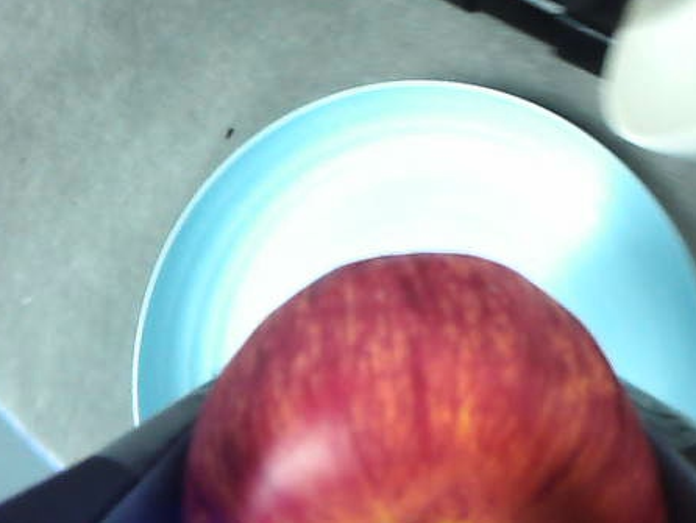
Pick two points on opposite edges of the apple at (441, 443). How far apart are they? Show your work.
Physical span ~ 6.1 cm
Edges: (192, 443), (648, 443)
Apparent span = 648 - 192 = 456 px
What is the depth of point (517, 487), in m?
0.082
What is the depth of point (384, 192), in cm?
27.0
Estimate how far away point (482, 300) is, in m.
0.091
